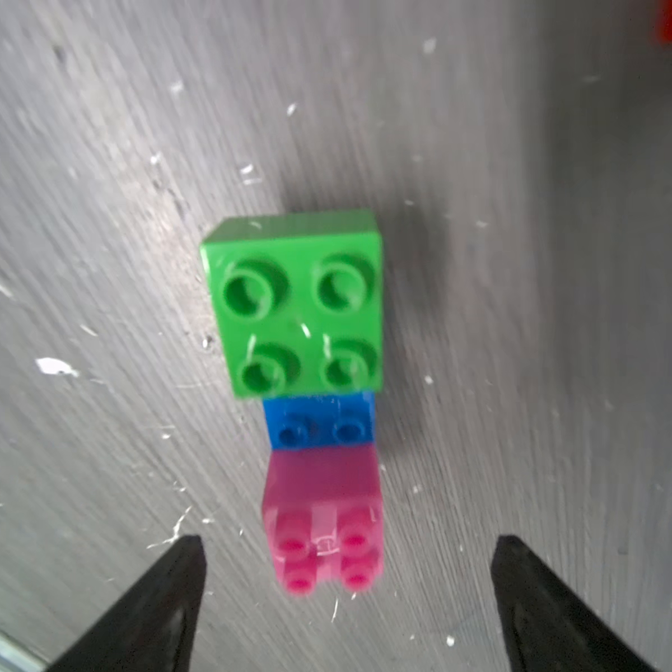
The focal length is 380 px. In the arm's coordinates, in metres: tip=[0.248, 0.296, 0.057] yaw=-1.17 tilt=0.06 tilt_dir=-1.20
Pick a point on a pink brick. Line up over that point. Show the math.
Pink brick: pixel (322, 518)
Spot straight below the gripper: (362, 548)
Gap right in the image ≈ -0.010 m
Gap up in the image ≈ 0.007 m
Image right, in the arm's axes = (cos(yaw), sin(yaw)) = (cos(-1.17), sin(-1.17)) = (0.390, -0.921)
Image up, in the arm's axes = (-sin(yaw), cos(yaw)) = (0.921, 0.390)
Move = gap right · image right + gap up · image up = -0.010 · (0.390, -0.921) + 0.007 · (0.921, 0.390) = (0.003, 0.012) m
Target = tip + move = (0.248, 0.296) + (0.003, 0.012) = (0.251, 0.308) m
Length of the move = √(0.003² + 0.012²) = 0.012 m
Lined up before moving (within 0.02 m)? 0.012 < 0.02, so yes
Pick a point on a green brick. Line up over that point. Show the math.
Green brick: pixel (299, 303)
Spot straight below the gripper: (362, 548)
Gap right in the image ≈ -0.012 m
Gap up in the image ≈ 0.062 m
Image right, in the arm's axes = (cos(yaw), sin(yaw)) = (cos(-1.17), sin(-1.17)) = (0.390, -0.921)
Image up, in the arm's axes = (-sin(yaw), cos(yaw)) = (0.921, 0.390)
Move = gap right · image right + gap up · image up = -0.012 · (0.390, -0.921) + 0.062 · (0.921, 0.390) = (0.052, 0.035) m
Target = tip + move = (0.248, 0.296) + (0.052, 0.035) = (0.300, 0.331) m
Length of the move = √(0.052² + 0.035²) = 0.063 m
Lined up before moving (within 0.02 m)? 0.063 ≥ 0.02, so no
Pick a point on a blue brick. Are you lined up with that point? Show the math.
Blue brick: pixel (320, 428)
Spot straight below the gripper: (362, 548)
Gap right in the image ≈ -0.010 m
Gap up in the image ≈ 0.020 m
Image right, in the arm's axes = (cos(yaw), sin(yaw)) = (cos(-1.17), sin(-1.17)) = (0.390, -0.921)
Image up, in the arm's axes = (-sin(yaw), cos(yaw)) = (0.921, 0.390)
Move = gap right · image right + gap up · image up = -0.010 · (0.390, -0.921) + 0.020 · (0.921, 0.390) = (0.015, 0.017) m
Target = tip + move = (0.248, 0.296) + (0.015, 0.017) = (0.263, 0.313) m
Length of the move = √(0.015² + 0.017²) = 0.023 m
Lined up (within 0.02 m)? 0.023 ≥ 0.02, so no
